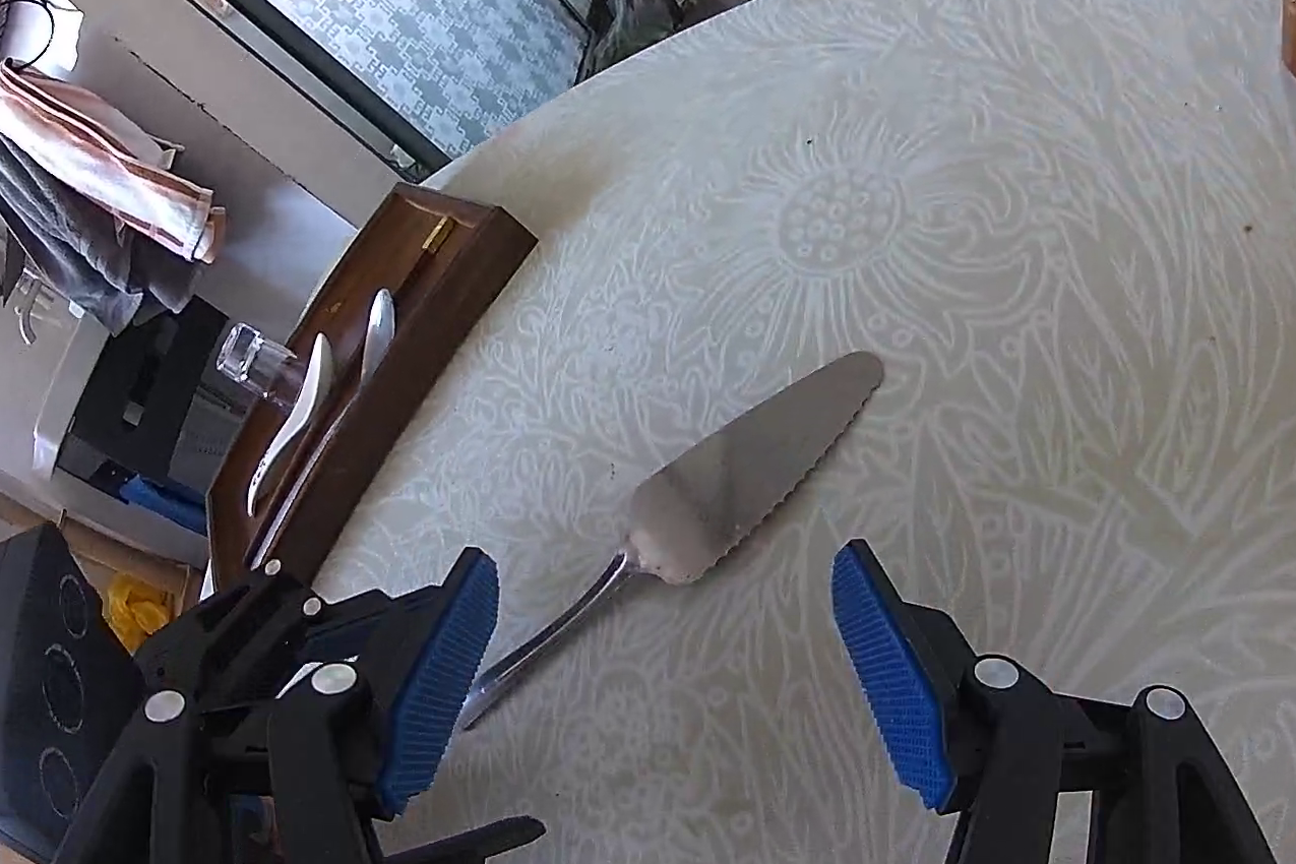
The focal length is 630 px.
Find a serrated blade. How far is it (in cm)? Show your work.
Location: (713, 493)
Edges: (632, 564), (873, 354)
Apparent span = sqrt((873 - 632)^2 + (564 - 354)^2) = 320 px
Physical span ≈ 8.8 cm
Distance from the camera = focal length * physical span / apparent span = 630 * 8.8 / 320 = 17.3 cm
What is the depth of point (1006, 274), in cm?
15.1
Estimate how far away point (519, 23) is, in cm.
132.2
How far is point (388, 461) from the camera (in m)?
0.282
